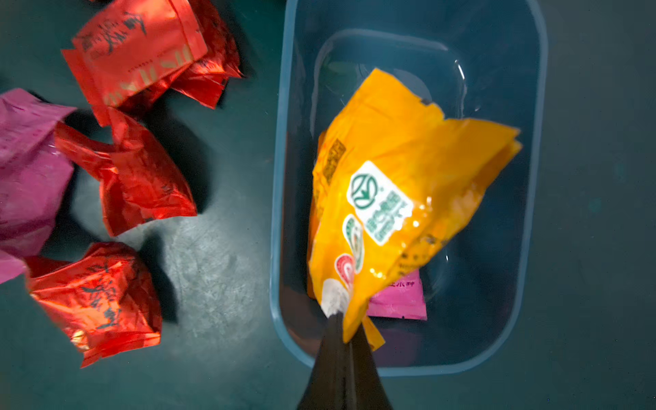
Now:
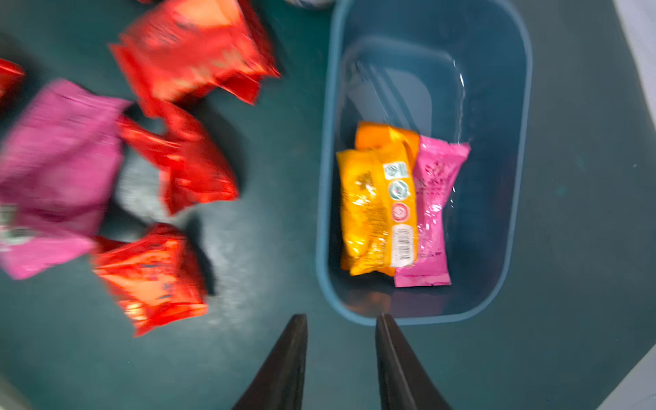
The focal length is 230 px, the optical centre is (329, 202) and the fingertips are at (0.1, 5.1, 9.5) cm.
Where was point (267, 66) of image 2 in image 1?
[226, 65]
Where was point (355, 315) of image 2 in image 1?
[301, 352]
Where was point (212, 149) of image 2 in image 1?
[159, 159]
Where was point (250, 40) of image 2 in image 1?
[201, 35]
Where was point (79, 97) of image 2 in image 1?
[27, 106]
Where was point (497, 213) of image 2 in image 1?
[502, 233]
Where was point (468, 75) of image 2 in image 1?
[469, 67]
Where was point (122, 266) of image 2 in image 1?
[61, 290]
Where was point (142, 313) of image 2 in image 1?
[85, 342]
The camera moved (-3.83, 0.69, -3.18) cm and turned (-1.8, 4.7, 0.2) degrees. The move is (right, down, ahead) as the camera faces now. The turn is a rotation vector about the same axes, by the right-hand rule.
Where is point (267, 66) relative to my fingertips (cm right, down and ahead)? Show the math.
Same point in image 1: (226, 65)
Lens distortion: small
Corrected for the turn = (226, 65) rotated by (1.8, -4.7, -0.2) degrees = (200, 49)
Shift in x = 200 - 267 = -67 px
Pixels from centre = 200 - 329 = -129 px
Depth = (focal length * move right - pixels from centre * move ahead) / shift = (230 * (-3.83) - (-129) * (-3.18)) / (-67) = (-880.9 - 410.22) / (-67) = -1291.12 / (-67) = 19.3 cm
Right of the camera ≈ -5.3 cm
Down from the camera ≈ -10.6 cm
From the fingertips = (right, down, depth) - fingertips = (-5.3, -10.6, 19.3) - (0.1, 5.1, 9.5) = (-5.4, -15.7, 9.8) cm
Would the fingertips close on that exact spot? no
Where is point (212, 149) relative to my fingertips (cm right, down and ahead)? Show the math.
Same point in image 1: (159, 159)
Lens distortion: small
Corrected for the turn = (159, 159) rotated by (1.8, -4.7, -0.2) degrees = (126, 149)
Shift in x = 126 - 212 = -86 px
Pixels from centre = 126 - 329 = -203 px
Depth = (focal length * move right - pixels from centre * move ahead) / shift = (230 * (-3.83) - (-203) * (-3.18)) / (-86) = (-880.9 - 645.54) / (-86) = -1526.44 / (-86) = 17.7 cm
Right of the camera ≈ -9.0 cm
Down from the camera ≈ -3.8 cm
From the fingertips = (right, down, depth) - fingertips = (-9.0, -3.8, 17.7) - (0.1, 5.1, 9.5) = (-9.1, -8.9, 8.2) cm
Would the fingertips close on that exact spot? no
